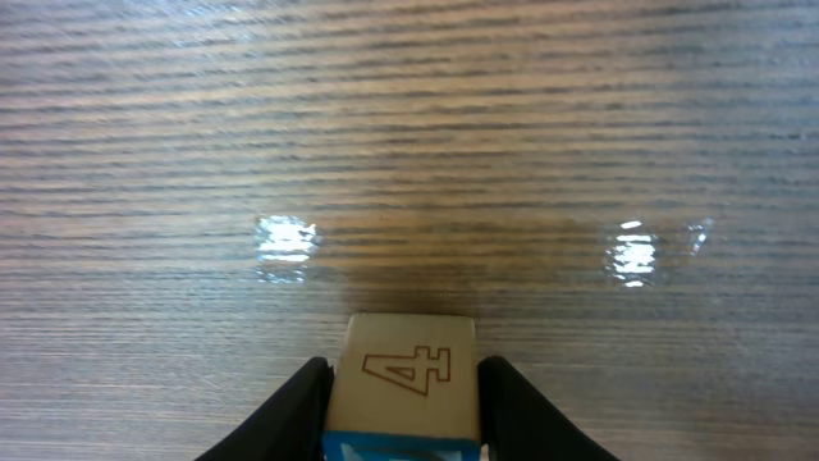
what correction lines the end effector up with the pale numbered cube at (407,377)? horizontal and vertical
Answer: Lining up the fingers on the pale numbered cube at (407,377) means moving them 0.0 cm right and 0.9 cm up.
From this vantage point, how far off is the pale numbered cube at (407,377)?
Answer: The pale numbered cube at (407,377) sits 8.4 cm from the camera.
